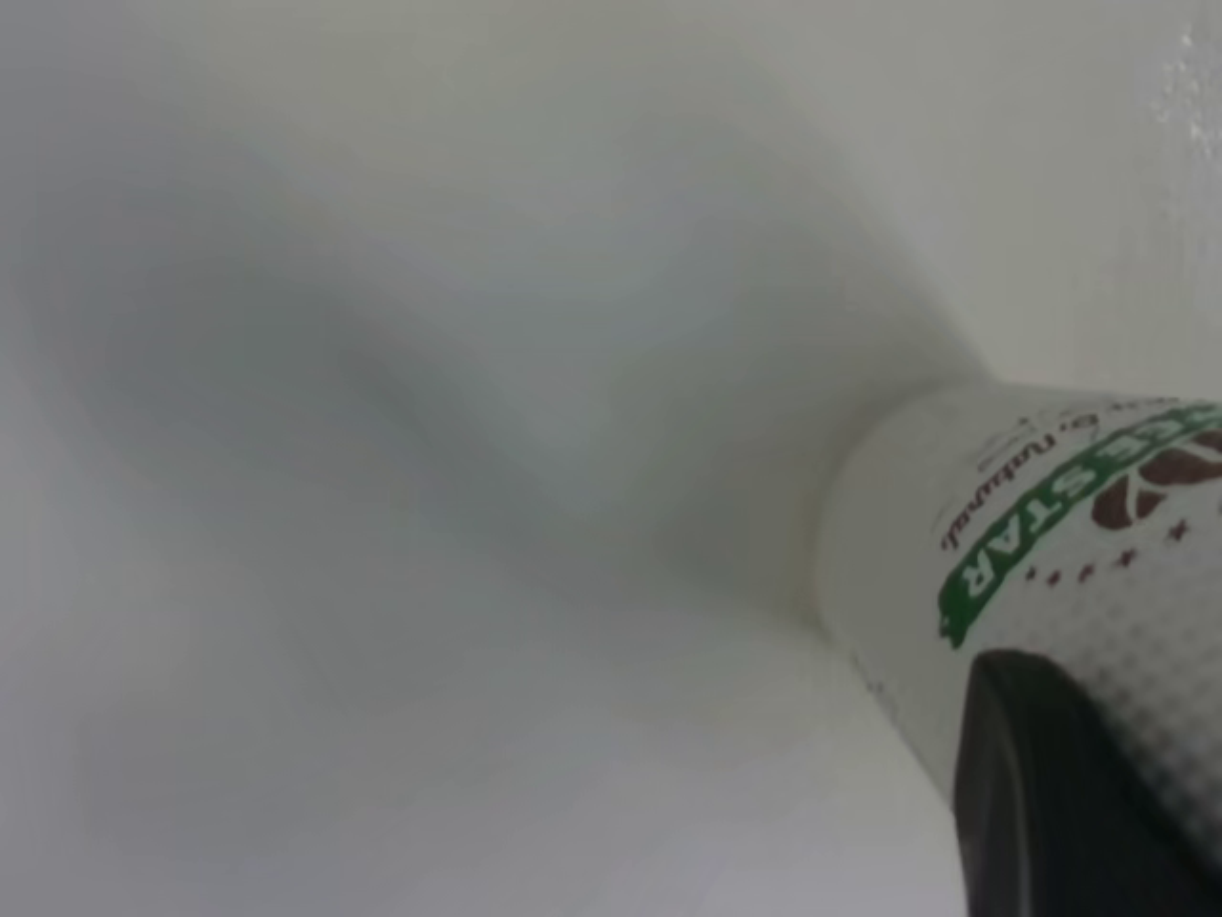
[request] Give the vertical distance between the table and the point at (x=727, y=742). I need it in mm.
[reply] 0 mm
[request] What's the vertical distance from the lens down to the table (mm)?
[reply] 221 mm
